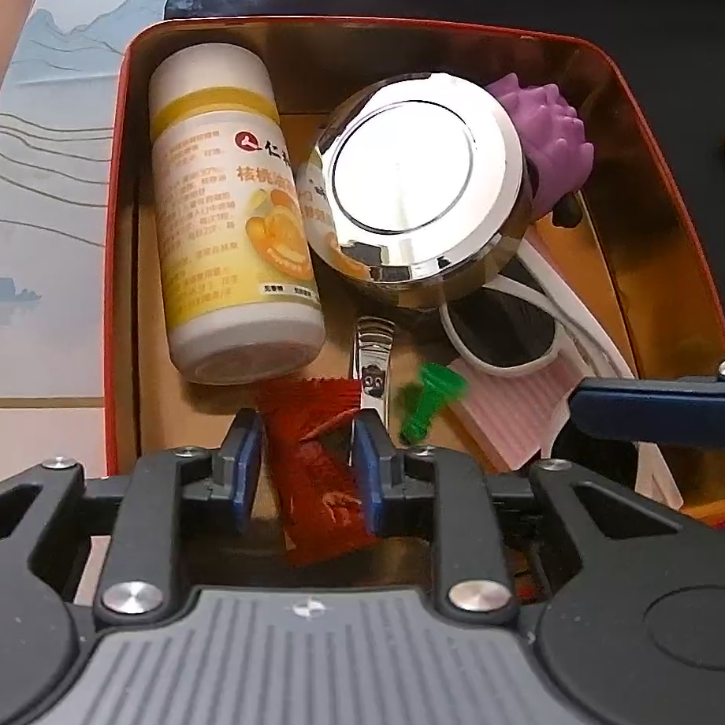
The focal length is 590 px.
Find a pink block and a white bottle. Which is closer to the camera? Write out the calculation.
Pink block: at (511, 407), depth: about 18.0 cm
White bottle: at (228, 223), depth: about 15.9 cm
Comparison: 15.9 < 18.0
Closer: white bottle
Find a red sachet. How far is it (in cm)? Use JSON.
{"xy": [314, 485], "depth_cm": 15.5}
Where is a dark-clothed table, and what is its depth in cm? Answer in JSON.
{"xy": [708, 18], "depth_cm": 31.5}
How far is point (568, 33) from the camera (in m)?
0.287
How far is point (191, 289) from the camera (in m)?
0.153
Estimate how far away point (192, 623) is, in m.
0.053
